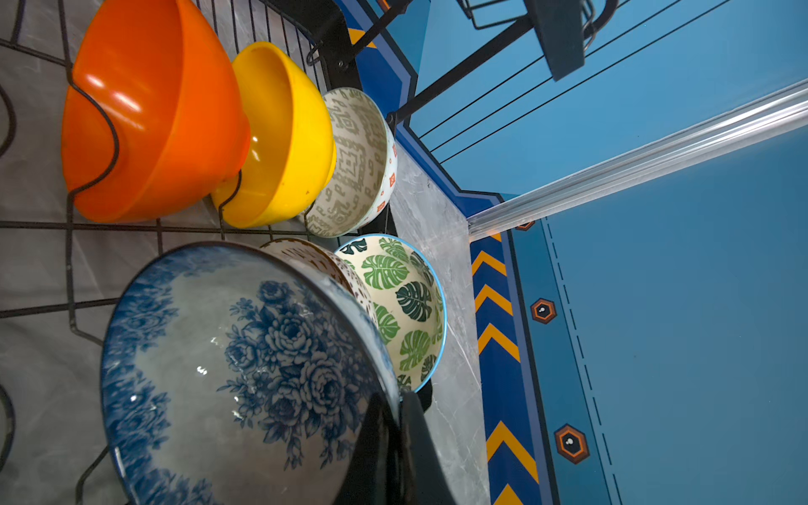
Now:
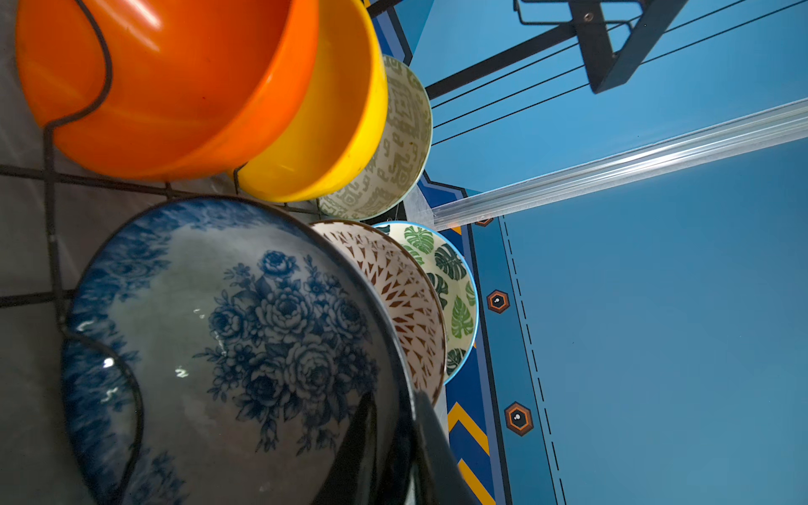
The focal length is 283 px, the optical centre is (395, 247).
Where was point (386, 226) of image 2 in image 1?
[362, 240]
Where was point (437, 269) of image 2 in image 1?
[420, 277]
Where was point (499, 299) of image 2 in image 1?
[544, 309]
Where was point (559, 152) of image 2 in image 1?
[601, 140]
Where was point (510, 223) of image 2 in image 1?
[553, 225]
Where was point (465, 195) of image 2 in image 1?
[501, 200]
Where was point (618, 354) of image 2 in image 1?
[697, 371]
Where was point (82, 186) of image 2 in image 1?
[105, 231]
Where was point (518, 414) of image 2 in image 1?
[570, 438]
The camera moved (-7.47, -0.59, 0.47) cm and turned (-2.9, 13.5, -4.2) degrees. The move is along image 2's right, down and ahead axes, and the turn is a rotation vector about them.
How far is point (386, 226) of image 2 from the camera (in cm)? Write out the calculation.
Match in image 1: (362, 240)
Lens distortion: small
Corrected for the turn = (362, 240) rotated by (2.9, -13.5, 4.2) degrees = (292, 220)
Parallax in x = 292 − 386 = -94 px
Pixels from centre = 292 − 395 = -103 px
Depth = (focal length × move right − pixels from centre × move ahead) / parallax = (283 × (-7.47) − (-103) × 0.47) / (-94) = (-2114.01 − (-48.41)) / (-94) = -2065.6 / (-94) = 22.0 cm
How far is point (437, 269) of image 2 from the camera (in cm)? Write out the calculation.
Match in image 1: (420, 277)
Lens distortion: small
Corrected for the turn = (420, 277) rotated by (2.9, -13.5, 4.2) degrees = (351, 262)
Parallax in x = 351 − 437 = -86 px
Pixels from centre = 351 − 395 = -44 px
Depth = (focal length × move right − pixels from centre × move ahead) / parallax = (283 × (-7.47) − (-44) × 0.47) / (-86) = (-2114.01 − (-20.68)) / (-86) = -2093.33 / (-86) = 24.3 cm
